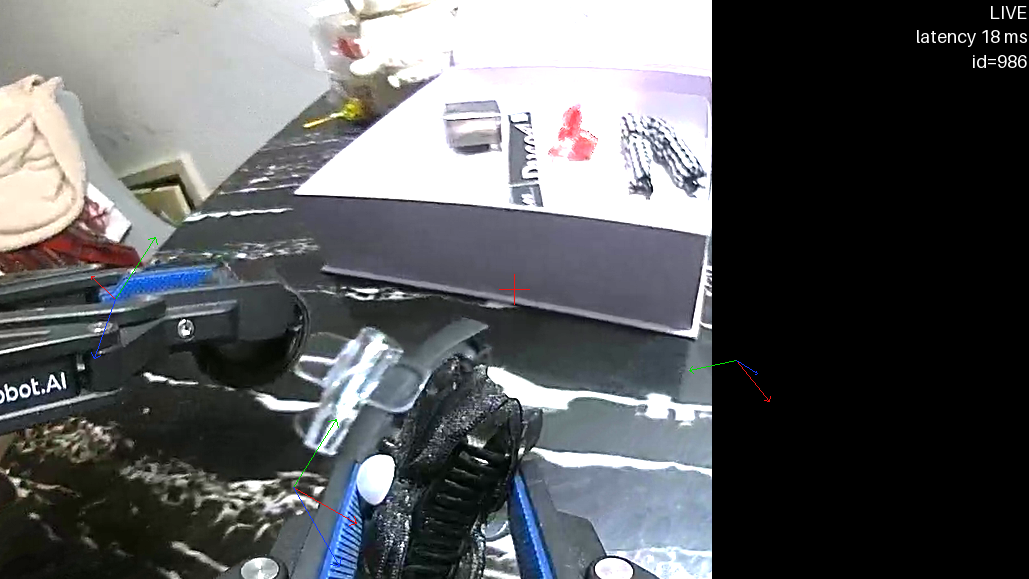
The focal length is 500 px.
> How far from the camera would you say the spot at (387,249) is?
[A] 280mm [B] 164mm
[A] 280mm
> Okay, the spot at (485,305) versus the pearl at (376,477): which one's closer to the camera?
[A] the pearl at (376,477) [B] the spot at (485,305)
[A] the pearl at (376,477)
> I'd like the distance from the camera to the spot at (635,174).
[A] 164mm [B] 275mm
[B] 275mm
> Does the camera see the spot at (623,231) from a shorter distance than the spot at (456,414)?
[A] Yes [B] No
[B] No
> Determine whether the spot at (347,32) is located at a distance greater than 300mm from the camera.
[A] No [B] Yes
[B] Yes
